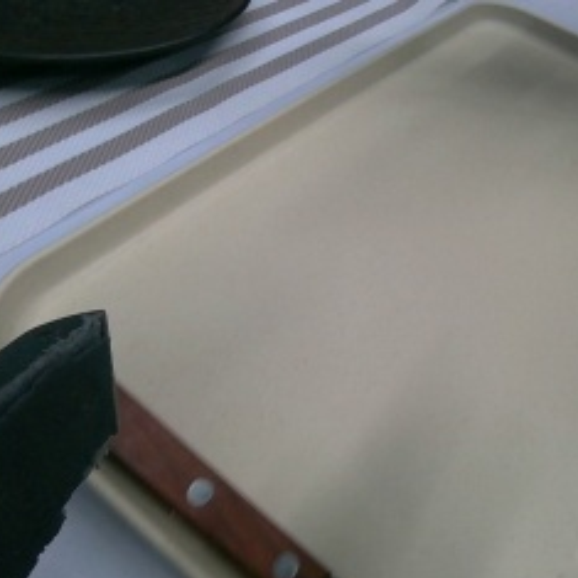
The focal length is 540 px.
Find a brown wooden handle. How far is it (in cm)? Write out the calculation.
Location: (156, 456)
Edge pixels: (190, 521), (224, 483)
Span in the image = sqrt((224 - 190)**2 + (521 - 483)**2) = 51 px
Actual span ~ 1.2 cm
Depth = focal length * actual span / span in the image = 540 * 1.2 / 51 = 12.7 cm
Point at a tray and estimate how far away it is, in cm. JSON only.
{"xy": [382, 289], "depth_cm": 19.8}
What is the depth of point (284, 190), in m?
0.220
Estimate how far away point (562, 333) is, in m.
0.201
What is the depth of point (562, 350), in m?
0.196
